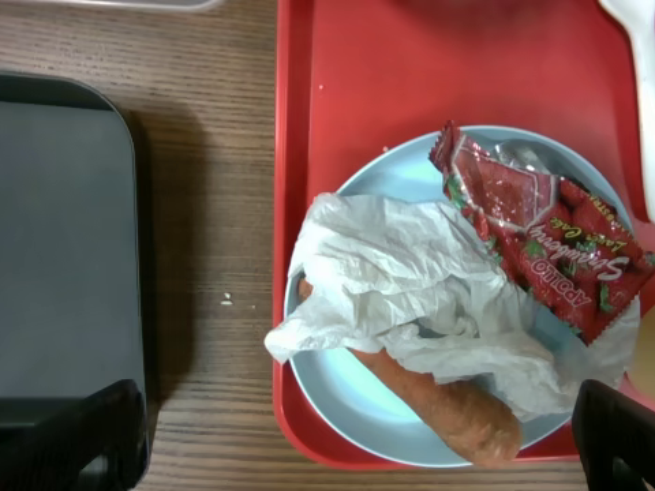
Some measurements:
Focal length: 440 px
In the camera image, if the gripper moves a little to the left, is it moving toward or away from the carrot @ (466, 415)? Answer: away from
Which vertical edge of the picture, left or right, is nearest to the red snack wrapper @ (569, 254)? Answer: right
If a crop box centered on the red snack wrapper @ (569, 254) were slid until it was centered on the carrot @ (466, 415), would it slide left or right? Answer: left
